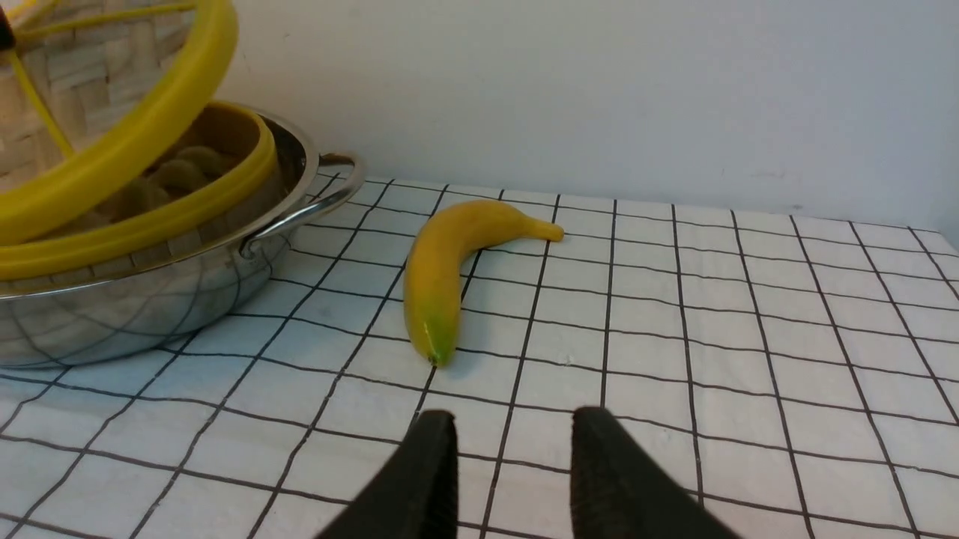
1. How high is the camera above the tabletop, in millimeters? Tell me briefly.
The lens's height over the tabletop is 254 mm.
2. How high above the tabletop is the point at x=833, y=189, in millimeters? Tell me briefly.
The point at x=833, y=189 is 24 mm above the tabletop.
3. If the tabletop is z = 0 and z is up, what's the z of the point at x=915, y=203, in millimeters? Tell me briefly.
The point at x=915, y=203 is 18 mm above the tabletop.
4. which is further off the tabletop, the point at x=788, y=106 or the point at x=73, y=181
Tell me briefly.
The one that's higher is the point at x=73, y=181.
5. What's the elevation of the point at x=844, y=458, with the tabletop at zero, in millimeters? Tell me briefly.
Relative to the tabletop, the height of the point at x=844, y=458 is 0 mm.
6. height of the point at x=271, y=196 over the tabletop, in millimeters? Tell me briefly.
Relative to the tabletop, the height of the point at x=271, y=196 is 60 mm.
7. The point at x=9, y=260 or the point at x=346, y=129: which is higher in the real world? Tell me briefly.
Of the point at x=9, y=260 and the point at x=346, y=129, the point at x=9, y=260 is higher.
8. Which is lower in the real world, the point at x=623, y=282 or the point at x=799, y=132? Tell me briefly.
Of the point at x=623, y=282 and the point at x=799, y=132, the point at x=623, y=282 is lower.
